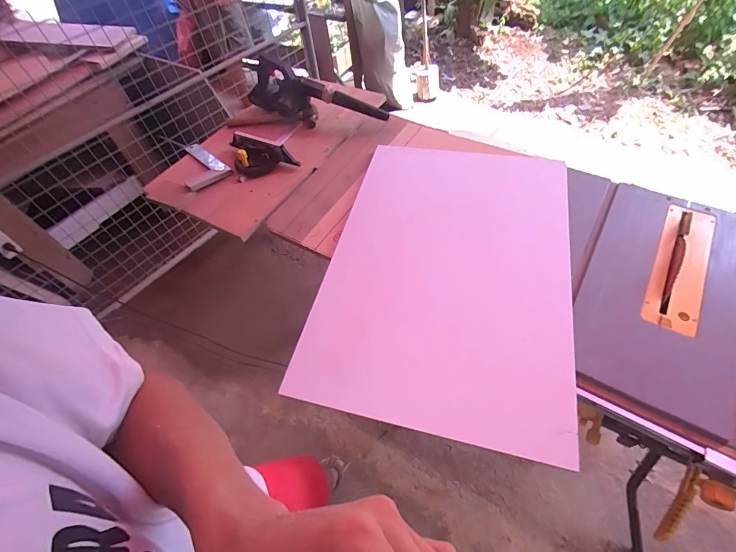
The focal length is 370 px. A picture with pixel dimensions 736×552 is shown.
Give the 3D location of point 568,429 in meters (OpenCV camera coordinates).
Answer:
(0.334, 0.256, 0.612)

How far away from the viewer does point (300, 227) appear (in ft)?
3.13

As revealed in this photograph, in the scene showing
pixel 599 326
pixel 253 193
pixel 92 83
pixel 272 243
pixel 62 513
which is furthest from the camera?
pixel 272 243

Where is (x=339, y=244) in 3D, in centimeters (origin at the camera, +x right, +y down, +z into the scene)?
(-7.0, -7.8, 90.6)

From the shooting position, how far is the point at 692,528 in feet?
3.99

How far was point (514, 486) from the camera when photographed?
135.0 cm

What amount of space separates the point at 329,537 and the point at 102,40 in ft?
7.67

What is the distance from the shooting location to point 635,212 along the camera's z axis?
88.9 cm

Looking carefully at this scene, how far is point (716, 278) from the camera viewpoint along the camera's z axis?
767 mm

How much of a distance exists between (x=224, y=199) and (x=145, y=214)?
3.036 ft

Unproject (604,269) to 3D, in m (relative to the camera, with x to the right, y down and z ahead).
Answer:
(0.514, -0.014, 0.796)

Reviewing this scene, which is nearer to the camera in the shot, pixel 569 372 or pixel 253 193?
pixel 569 372

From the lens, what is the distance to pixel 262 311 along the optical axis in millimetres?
1976

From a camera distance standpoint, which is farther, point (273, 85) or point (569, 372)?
point (273, 85)

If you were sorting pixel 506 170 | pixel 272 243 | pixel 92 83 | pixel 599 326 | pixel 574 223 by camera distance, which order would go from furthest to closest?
1. pixel 272 243
2. pixel 92 83
3. pixel 506 170
4. pixel 574 223
5. pixel 599 326

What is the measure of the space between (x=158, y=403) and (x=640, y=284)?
0.88 m

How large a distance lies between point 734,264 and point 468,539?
1108 mm

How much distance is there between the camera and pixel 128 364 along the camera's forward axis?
326mm

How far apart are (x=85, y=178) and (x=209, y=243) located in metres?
0.77

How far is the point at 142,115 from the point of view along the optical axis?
1644mm

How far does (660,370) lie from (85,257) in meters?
2.18

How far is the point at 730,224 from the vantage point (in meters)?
0.84

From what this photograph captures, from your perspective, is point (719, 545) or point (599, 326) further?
point (719, 545)
